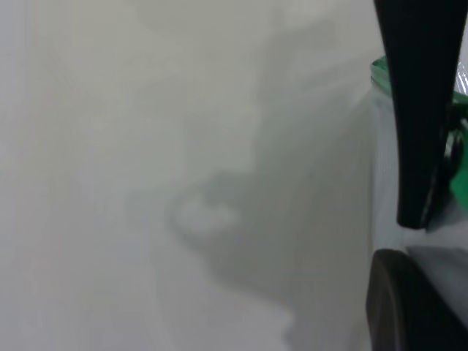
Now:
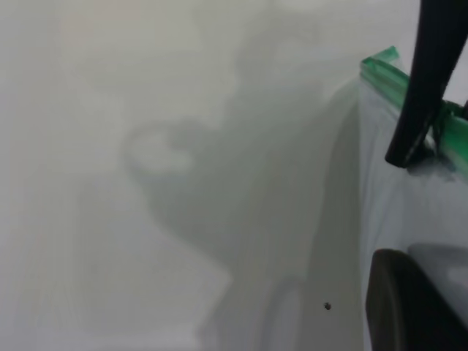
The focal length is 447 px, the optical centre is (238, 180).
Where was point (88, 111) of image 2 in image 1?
[144, 173]
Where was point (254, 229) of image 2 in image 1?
[327, 247]
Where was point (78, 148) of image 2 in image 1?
[143, 210]
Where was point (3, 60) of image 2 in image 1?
[60, 146]
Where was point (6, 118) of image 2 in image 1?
[75, 200]
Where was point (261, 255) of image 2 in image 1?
[340, 273]
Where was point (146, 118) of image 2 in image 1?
[197, 164]
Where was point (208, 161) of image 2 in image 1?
[265, 190]
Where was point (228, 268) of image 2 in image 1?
[310, 294]
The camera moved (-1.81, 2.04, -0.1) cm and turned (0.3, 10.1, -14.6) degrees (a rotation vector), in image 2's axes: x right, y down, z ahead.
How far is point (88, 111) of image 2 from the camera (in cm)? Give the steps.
Same point in image 1: (144, 173)
Lens distortion: small
Corrected for the turn = (144, 173) rotated by (-0.3, -10.1, 14.6) degrees = (63, 140)
Parallax in y = 140 - 111 = 29 px
Pixels from centre = 140 - 180 = -40 px
Depth = (focal length * move down - pixels from centre * move ahead) / parallax = (447 * 2.04 - (-40) * (-0.1)) / 29 = (911.88 - 4) / 29 = 907.88 / 29 = 31.3 cm
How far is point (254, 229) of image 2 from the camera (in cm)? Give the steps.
Same point in image 1: (327, 247)
Lens distortion: small
Corrected for the turn = (327, 247) rotated by (-0.3, -10.1, 14.6) degrees = (228, 258)
Parallax in y = 258 - 229 = 29 px
Pixels from centre = 258 - 180 = 78 px
Depth = (focal length * move down - pixels from centre * move ahead) / parallax = (447 * 2.04 - 78 * (-0.1)) / 29 = (911.88 - (-7.8)) / 29 = 919.68 / 29 = 31.7 cm
